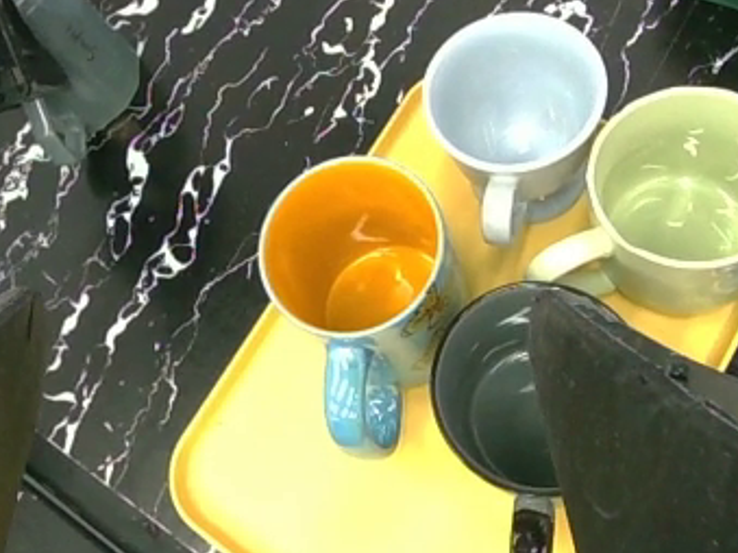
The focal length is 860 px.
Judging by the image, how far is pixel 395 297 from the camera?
480 millimetres

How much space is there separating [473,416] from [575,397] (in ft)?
0.952

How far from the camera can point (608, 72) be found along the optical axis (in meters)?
0.502

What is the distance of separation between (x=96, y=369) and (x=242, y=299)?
100 millimetres

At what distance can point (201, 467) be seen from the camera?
18.74 inches

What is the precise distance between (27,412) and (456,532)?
13.09 inches

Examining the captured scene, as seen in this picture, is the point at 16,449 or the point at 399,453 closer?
the point at 16,449

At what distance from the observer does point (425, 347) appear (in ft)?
1.323

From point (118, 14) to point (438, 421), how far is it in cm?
40.6

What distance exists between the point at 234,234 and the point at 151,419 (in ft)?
0.395

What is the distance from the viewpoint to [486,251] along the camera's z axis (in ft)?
1.578

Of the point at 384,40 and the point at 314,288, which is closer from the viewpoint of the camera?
the point at 314,288

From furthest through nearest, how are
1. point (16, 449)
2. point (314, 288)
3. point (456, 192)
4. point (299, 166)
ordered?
1. point (299, 166)
2. point (456, 192)
3. point (314, 288)
4. point (16, 449)

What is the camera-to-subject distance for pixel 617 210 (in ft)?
1.490

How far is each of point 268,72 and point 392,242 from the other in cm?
16.4

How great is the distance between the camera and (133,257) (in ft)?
1.746

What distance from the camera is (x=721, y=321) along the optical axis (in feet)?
1.450

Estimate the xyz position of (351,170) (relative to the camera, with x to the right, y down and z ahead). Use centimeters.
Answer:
(-0.8, -4.9, 39.1)

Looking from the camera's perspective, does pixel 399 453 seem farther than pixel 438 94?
Yes

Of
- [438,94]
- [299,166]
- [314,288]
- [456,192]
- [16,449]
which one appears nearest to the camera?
[16,449]

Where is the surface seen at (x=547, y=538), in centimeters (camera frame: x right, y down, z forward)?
(7.1, 10.5, 35.9)

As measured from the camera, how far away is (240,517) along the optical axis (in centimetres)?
46.3

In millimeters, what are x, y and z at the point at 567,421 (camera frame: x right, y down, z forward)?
(30, 22, 134)
